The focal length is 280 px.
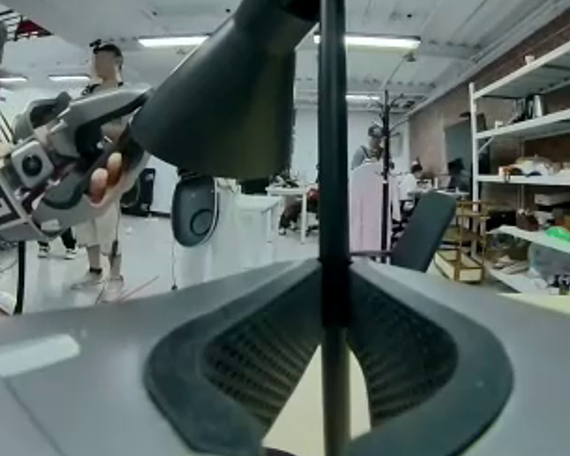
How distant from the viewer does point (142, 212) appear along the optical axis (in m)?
5.12

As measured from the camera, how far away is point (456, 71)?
3.39 meters

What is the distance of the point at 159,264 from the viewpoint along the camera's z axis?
3039 mm

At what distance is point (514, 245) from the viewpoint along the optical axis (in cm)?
216.5

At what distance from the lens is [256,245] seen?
2.50m

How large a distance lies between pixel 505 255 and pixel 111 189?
9.610 ft

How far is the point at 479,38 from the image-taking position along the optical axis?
2562 millimetres

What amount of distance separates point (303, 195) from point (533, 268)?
2.86 m

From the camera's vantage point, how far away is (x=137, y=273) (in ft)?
9.11

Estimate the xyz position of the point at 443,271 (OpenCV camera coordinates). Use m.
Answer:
(1.608, 0.542, 2.768)

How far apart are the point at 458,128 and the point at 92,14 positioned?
17.343ft

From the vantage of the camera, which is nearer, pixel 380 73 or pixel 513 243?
pixel 513 243

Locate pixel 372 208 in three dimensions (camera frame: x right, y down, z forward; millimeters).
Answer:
(713, -138, 2272)

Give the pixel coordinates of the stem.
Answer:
(331, 217)

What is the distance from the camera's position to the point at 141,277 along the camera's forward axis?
8.850 ft

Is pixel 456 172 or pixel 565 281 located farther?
pixel 456 172

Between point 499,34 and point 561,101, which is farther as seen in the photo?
point 499,34

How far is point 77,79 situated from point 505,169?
684.6 centimetres
